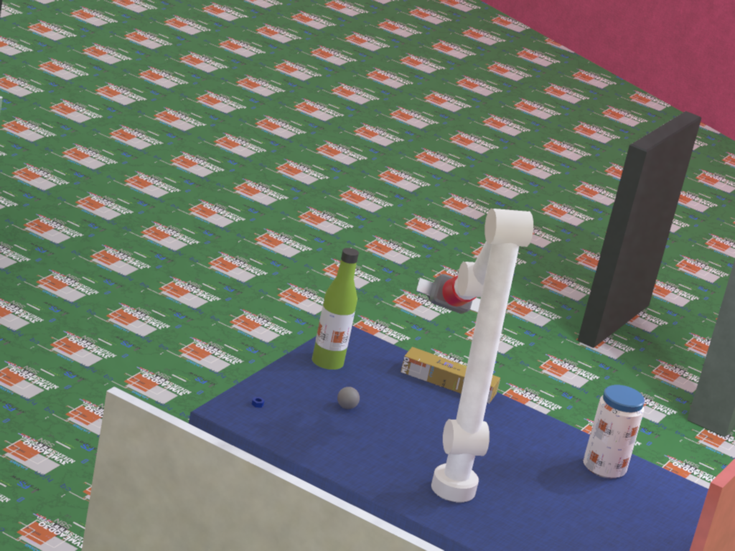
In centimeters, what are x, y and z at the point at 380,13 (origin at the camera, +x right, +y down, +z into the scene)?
(4.7, -92.0, 768.5)

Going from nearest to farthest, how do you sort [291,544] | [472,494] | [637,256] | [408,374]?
[291,544] → [472,494] → [408,374] → [637,256]

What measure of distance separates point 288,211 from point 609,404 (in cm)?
240.1

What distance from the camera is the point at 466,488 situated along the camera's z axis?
3693 millimetres

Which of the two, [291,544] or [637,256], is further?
[637,256]

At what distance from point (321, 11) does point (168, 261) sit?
212.8 cm

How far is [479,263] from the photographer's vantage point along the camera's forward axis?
11.906 feet

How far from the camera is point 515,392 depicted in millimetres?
5412

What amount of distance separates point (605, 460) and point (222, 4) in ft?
12.90

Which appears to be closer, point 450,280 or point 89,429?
point 450,280

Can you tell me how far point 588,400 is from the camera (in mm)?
5445

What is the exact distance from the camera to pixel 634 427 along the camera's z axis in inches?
150.85

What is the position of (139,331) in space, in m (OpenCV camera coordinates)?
(-0.555, 0.136, 5.325)

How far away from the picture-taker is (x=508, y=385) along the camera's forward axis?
5436 mm

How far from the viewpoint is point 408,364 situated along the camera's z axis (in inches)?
159.97

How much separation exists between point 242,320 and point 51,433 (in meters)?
0.78

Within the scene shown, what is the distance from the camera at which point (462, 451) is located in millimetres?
3668
